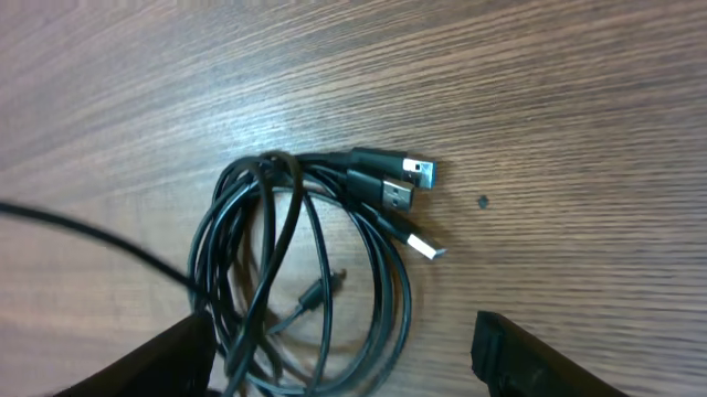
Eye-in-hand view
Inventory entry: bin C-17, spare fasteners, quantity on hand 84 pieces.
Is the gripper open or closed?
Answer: The gripper is open.
Find which of the coil at (309, 265) and the spot at (630, 24) lies farther from the camera.
Answer: the coil at (309, 265)
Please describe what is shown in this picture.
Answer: The picture shows a bundle of coiled black cables with metal-tipped connectors lying on a wood-grain surface, with dark gripper fingers visible at the bottom edge.
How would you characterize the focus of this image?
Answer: The image is somewhat soft, with noticeable blur towards the left side.
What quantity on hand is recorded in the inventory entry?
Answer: The recorded quantity on hand is 84 pieces.
